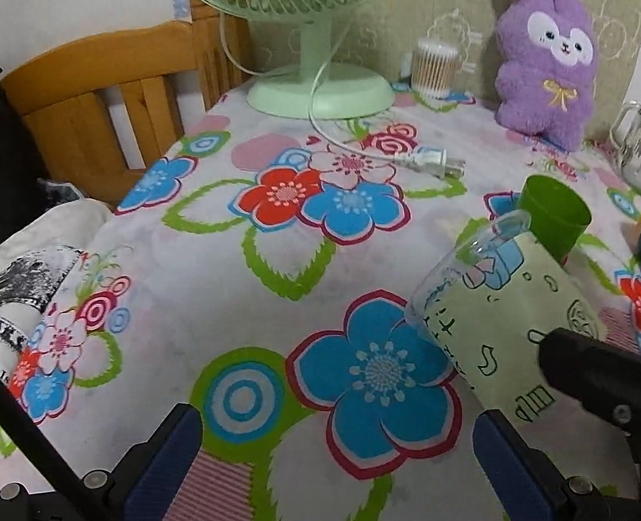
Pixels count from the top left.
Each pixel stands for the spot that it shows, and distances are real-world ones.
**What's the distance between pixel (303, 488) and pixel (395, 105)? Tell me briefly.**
About 39 centimeters apart.

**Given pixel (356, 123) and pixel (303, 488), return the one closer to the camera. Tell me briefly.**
It looks like pixel (303, 488) is nearer.

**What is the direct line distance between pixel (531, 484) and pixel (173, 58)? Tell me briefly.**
It comes to 59 centimeters.

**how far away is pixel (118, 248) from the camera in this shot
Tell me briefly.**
Somewhere near 22 centimeters.

